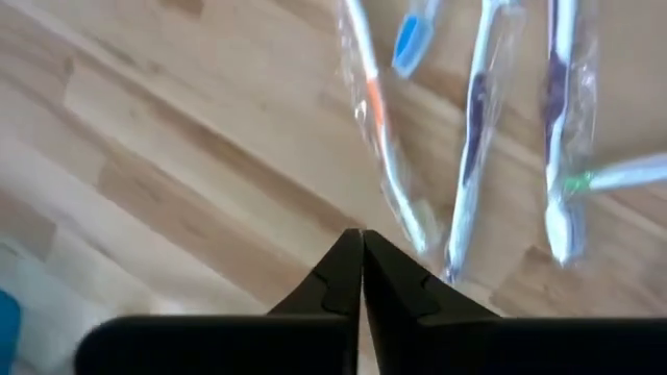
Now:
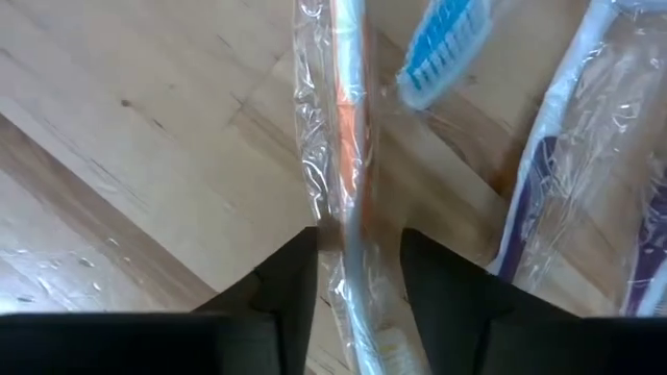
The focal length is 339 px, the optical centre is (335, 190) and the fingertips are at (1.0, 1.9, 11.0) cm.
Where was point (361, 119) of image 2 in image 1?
[380, 86]
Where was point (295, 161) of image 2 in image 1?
[352, 117]
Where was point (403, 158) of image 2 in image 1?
[407, 102]
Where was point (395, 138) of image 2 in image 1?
[400, 92]
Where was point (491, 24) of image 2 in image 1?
[435, 24]
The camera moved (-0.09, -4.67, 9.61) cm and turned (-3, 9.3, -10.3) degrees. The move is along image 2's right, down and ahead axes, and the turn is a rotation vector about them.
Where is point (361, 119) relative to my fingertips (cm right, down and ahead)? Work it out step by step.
Match in image 1: (380, 86)
Lens distortion: small
Corrected for the turn = (380, 86) rotated by (3, -9.3, 10.3) degrees = (345, 73)
Disparity in y = 73 − 119 = -46 px
Pixels from centre = 73 − 190 = -117 px
Depth = (focal length × move down − pixels from centre × move ahead) / disparity = (339 × (-4.67) − (-117) × 9.61) / (-46) = (-1583.13 − (-1124.37)) / (-46) = -458.76 / (-46) = 10.0 cm
Right of the camera = (x − centre x) × depth / focal length = (361 − 335) × 10.0 / 339 = 0.8 cm
Down from the camera = (y − centre y) × depth / focal length = (119 − 190) × 10.0 / 339 = -2.1 cm
From the fingertips = (right, down, depth) − fingertips = (0.8, -2.1, 10.0) − (1.0, 1.9, 11.0) = (-0.2, -4.0, -1.0) cm
Between the fingers? no
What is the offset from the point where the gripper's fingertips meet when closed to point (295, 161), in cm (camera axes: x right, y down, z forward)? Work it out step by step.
Match in image 1: (352, 117)
Lens distortion: small
Corrected for the turn = (352, 117) rotated by (3, -9.3, 10.3) degrees = (312, 97)
Disparity in y = 97 − 161 = -64 px
Pixels from centre = 97 − 190 = -93 px
Depth = (focal length × move down − pixels from centre × move ahead) / disparity = (339 × (-4.67) − (-93) × 9.61) / (-64) = (-1583.13 − (-893.73)) / (-64) = -689.4 / (-64) = 10.8 cm
Right of the camera = (x − centre x) × depth / focal length = (295 − 335) × 10.8 / 339 = -1.3 cm
Down from the camera = (y − centre y) × depth / focal length = (161 − 190) × 10.8 / 339 = -0.9 cm
From the fingertips = (right, down, depth) − fingertips = (-1.3, -0.9, 10.8) − (1.0, 1.9, 11.0) = (-2.3, -2.8, -0.2) cm
Between the fingers? no
